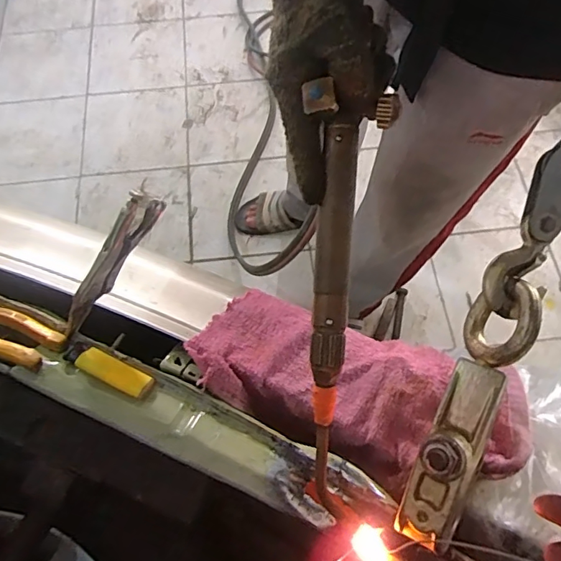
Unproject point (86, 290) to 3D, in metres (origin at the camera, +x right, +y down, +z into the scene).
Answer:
(-0.170, 0.008, 0.431)

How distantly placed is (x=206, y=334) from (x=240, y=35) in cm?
148.9

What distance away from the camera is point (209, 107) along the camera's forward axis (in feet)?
5.080

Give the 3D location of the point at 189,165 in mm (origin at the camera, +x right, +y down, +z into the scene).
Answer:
(-267, -337, 1445)

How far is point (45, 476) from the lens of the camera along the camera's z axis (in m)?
0.480

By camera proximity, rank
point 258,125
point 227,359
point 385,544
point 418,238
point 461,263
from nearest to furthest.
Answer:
point 385,544 → point 227,359 → point 418,238 → point 461,263 → point 258,125

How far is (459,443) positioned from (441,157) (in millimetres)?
348

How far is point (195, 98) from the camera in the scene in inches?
62.00

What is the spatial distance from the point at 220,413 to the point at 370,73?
0.969 ft

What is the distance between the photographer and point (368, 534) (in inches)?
14.97

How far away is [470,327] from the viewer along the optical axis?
403 millimetres

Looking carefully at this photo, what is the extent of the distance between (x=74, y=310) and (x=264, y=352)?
0.588 feet

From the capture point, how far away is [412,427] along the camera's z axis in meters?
0.438

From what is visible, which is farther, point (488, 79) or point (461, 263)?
point (461, 263)

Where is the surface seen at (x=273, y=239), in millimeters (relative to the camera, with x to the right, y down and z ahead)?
(-19, -108, 1305)

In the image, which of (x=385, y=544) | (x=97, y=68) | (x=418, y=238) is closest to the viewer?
(x=385, y=544)

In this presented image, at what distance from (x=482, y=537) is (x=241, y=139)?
128.7 centimetres

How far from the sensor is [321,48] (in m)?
0.327

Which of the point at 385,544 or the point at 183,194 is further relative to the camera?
the point at 183,194

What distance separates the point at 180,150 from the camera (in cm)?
147.0

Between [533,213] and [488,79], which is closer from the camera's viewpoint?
[533,213]

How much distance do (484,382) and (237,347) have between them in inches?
8.98

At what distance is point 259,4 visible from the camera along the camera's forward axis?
1.746m
